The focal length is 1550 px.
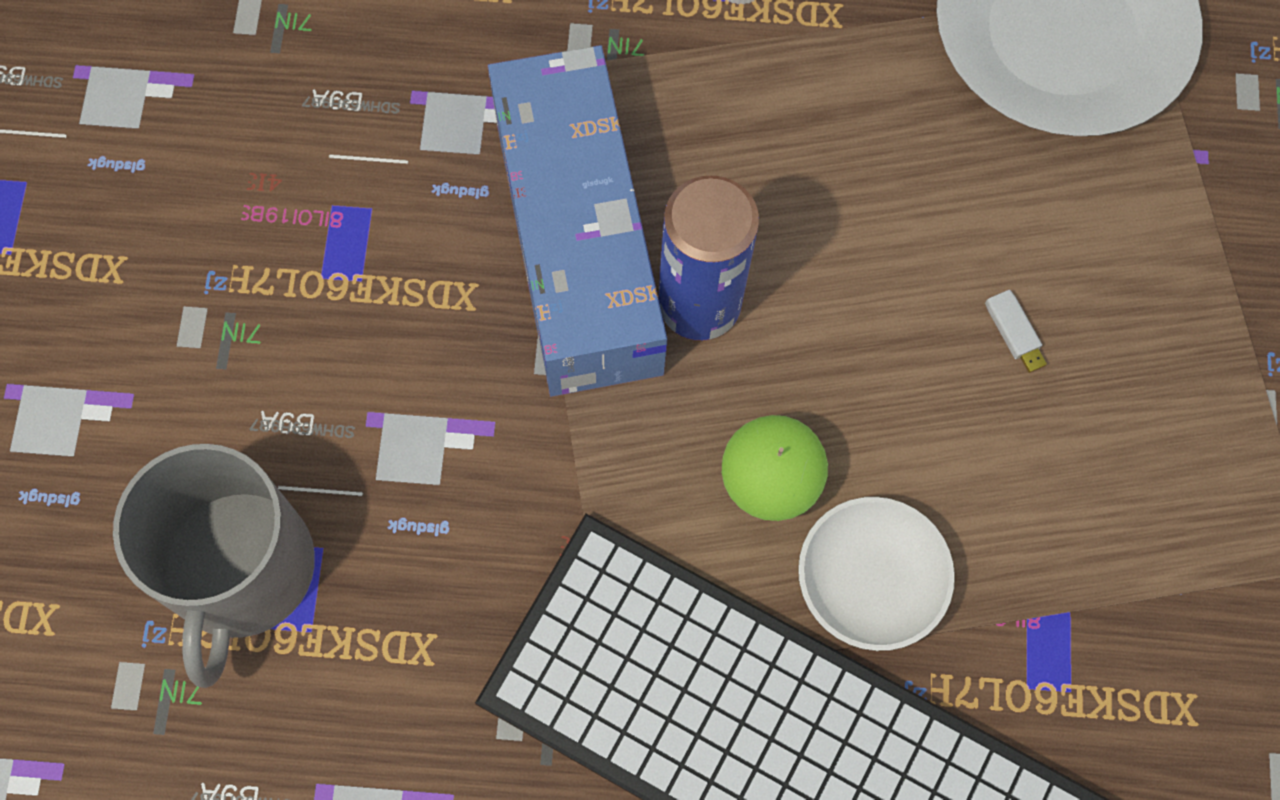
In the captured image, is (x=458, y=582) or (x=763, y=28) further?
(x=763, y=28)

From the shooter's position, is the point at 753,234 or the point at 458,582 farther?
the point at 458,582

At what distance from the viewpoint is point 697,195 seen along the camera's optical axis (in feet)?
2.856

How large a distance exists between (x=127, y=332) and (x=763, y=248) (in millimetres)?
409

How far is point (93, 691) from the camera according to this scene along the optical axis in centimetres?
91.4

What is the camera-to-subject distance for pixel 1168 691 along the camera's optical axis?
3.032 ft

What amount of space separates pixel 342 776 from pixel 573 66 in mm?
452

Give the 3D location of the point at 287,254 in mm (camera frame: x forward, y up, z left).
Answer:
(1003, 94, 228)

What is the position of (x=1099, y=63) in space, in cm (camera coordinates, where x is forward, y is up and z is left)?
(104.9, 22.7, -31.0)

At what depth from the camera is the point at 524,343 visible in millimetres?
986

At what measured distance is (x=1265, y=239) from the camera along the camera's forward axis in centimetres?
101.7

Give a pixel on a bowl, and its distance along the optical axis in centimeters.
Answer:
(876, 573), 93.7 centimeters

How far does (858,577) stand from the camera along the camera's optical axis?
3.072 feet

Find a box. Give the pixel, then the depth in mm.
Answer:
(578, 221), 937 mm

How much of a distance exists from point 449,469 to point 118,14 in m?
0.398

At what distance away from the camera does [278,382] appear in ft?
3.201

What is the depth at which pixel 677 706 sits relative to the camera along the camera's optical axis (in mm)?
901

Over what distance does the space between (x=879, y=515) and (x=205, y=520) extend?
40.9 cm

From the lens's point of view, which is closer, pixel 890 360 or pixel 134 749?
pixel 134 749
